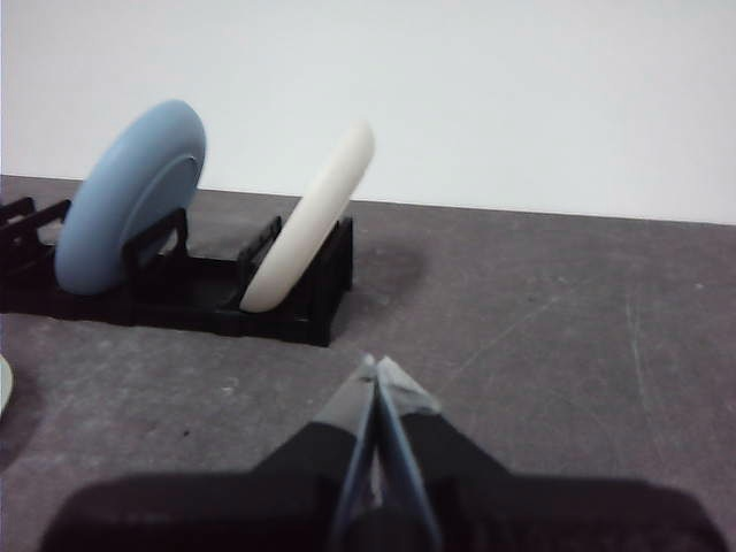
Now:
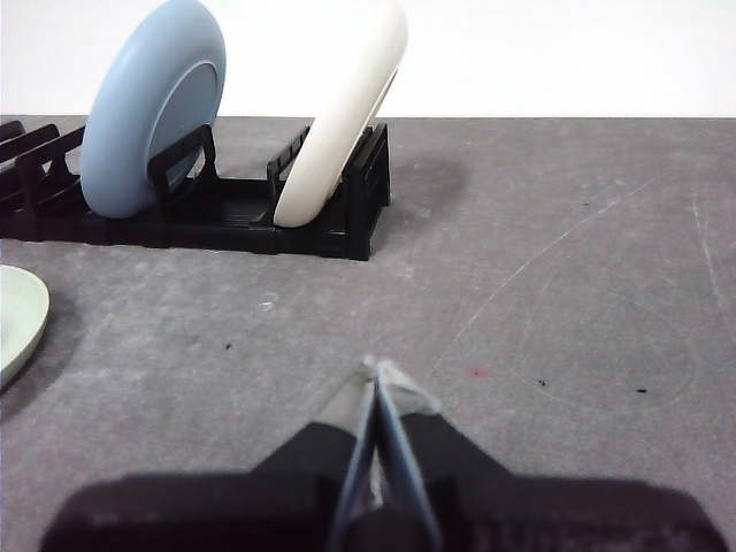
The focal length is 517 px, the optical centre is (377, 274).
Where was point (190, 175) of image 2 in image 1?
[161, 252]
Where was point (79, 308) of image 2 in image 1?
[40, 387]
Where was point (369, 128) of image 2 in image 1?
[336, 222]
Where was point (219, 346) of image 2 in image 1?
[177, 433]
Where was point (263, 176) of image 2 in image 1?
[233, 257]
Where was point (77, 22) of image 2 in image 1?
[60, 93]
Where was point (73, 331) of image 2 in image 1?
[32, 412]
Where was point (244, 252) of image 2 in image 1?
[208, 333]
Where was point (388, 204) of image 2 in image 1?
[349, 289]
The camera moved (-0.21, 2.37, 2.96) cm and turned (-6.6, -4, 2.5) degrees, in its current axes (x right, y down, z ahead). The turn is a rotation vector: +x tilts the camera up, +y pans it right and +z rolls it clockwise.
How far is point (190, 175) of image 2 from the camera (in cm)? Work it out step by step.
Same point in image 1: (161, 252)
Lens distortion: small
With the camera's turn undone = (161, 252) rotated by (6.6, 4, -2.5) degrees = (198, 202)
Disparity in y = 202 - 175 = 27 px
Pixels from centre = 202 - 274 = -72 px
Depth = (focal length · move down - pixels from centre · move ahead) / disparity = (517 · 2.37 - (-72) · 2.96) / 27 = (1225.29 - (-213.12)) / 27 = 1438.41 / 27 = 53.3 cm
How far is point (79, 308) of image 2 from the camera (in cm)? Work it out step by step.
Same point in image 1: (40, 387)
Lens distortion: small
With the camera's turn undone = (40, 387) rotated by (6.6, 4, -2.5) degrees = (99, 335)
Disparity in y = 335 - 308 = 27 px
Pixels from centre = 335 - 274 = 61 px
Depth = (focal length · move down - pixels from centre · move ahead) / disparity = (517 · 2.37 - 61 · 2.96) / 27 = (1225.29 - 180.56) / 27 = 1044.73 / 27 = 38.7 cm
